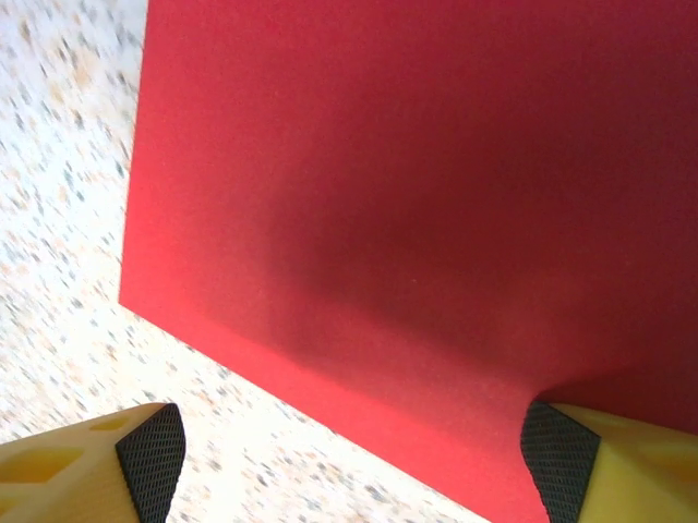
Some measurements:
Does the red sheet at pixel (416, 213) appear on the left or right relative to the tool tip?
Right.
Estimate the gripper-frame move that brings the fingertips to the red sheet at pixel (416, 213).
Right: 0.5 inches, up: 1.7 inches and forward: 0.6 inches.
